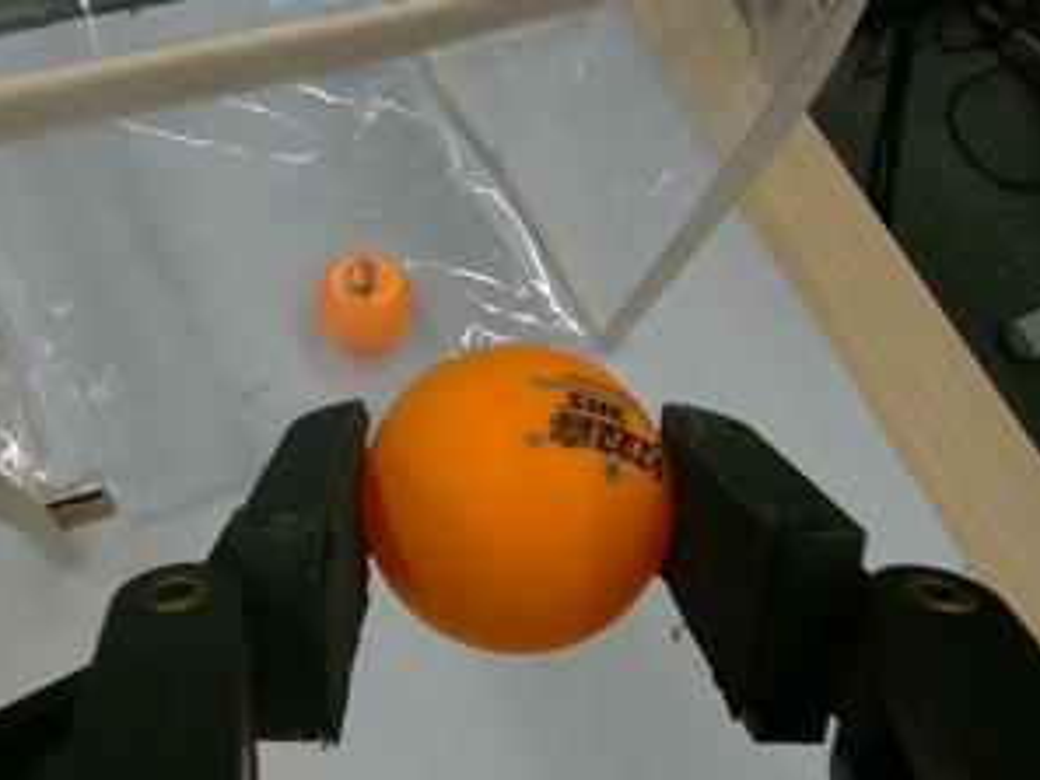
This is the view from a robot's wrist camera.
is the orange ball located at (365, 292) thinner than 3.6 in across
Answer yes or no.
yes
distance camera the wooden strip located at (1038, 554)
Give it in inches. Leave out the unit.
15
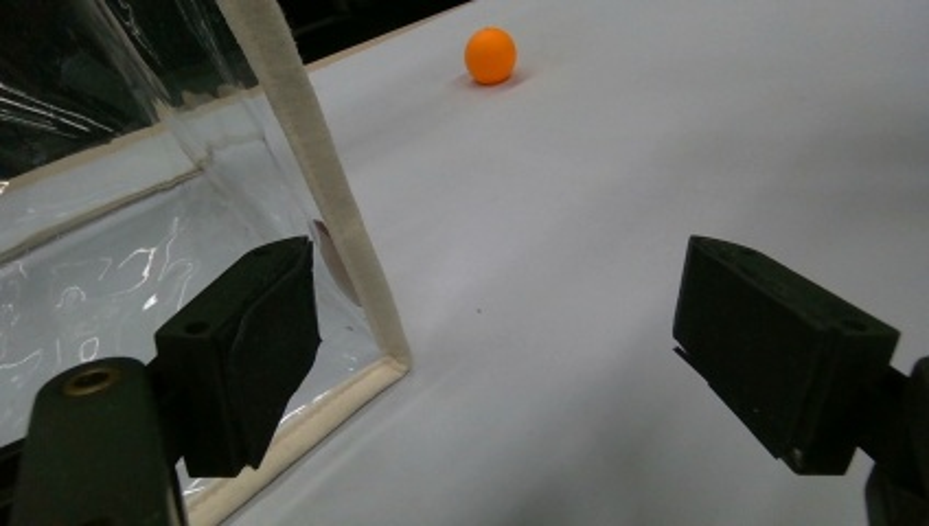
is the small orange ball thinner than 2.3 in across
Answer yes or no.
yes
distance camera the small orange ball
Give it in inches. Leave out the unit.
14
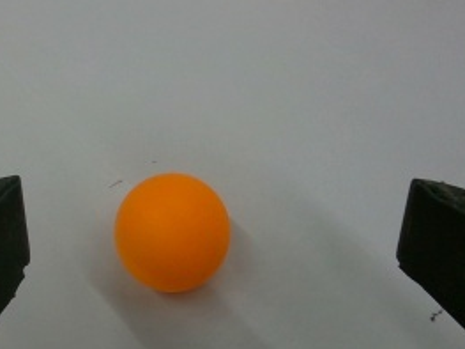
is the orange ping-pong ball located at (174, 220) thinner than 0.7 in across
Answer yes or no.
no
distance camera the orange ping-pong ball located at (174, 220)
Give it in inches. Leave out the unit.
5
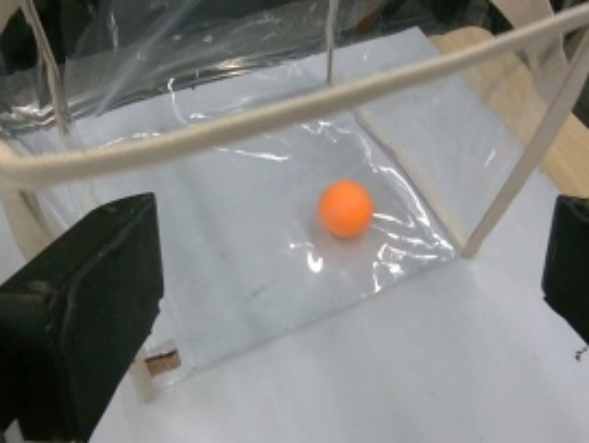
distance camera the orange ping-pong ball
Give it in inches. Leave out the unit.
13
